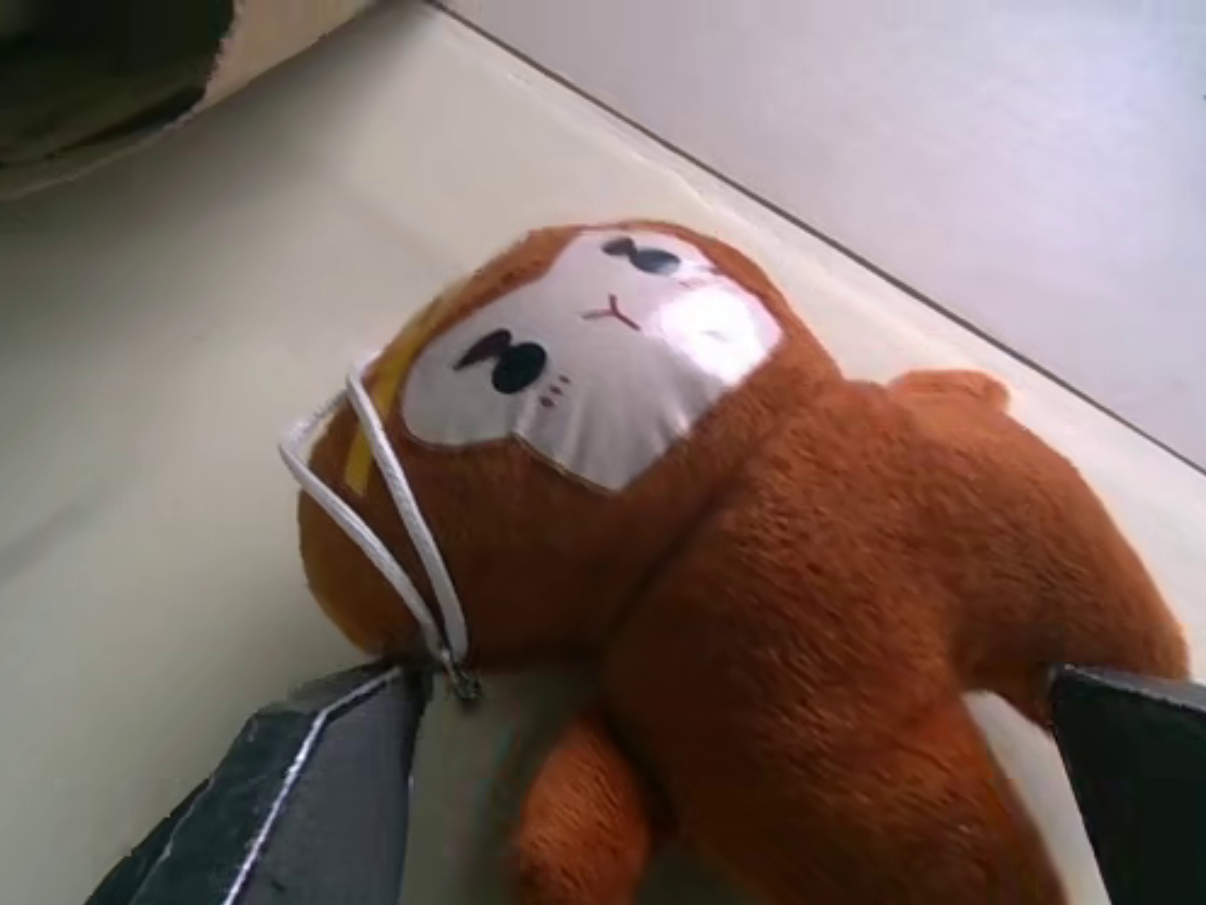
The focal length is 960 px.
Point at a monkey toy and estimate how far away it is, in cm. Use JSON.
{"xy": [725, 587], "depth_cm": 10.2}
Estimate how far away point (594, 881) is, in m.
0.099
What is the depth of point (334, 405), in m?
0.114
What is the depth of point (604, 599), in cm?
11.1
